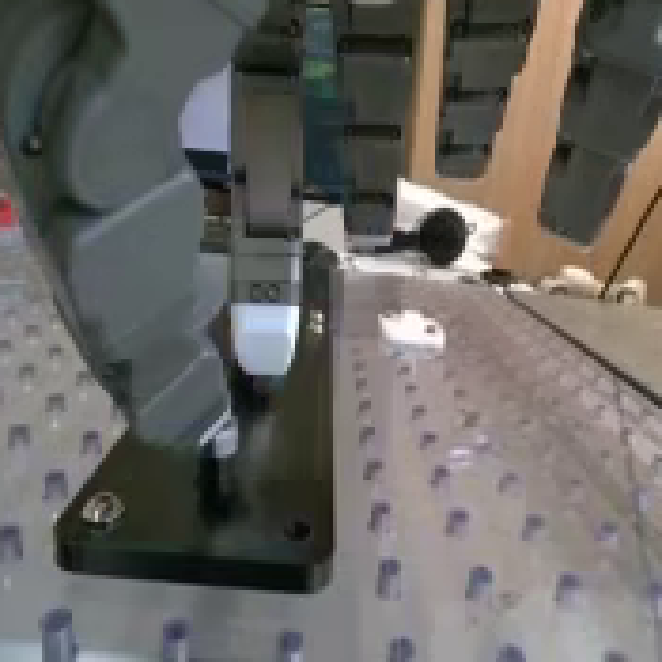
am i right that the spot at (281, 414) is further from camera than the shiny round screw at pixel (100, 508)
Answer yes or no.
Yes.
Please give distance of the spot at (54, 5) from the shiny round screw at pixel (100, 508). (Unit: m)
Roughly 0.100 m in a straight line.
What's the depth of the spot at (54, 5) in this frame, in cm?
Maybe 6.1 cm.
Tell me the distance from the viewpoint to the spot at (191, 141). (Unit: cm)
Roughly 119.7 cm.
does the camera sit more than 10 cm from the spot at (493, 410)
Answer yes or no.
Yes.
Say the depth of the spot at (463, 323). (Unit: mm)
It's 389 mm away.
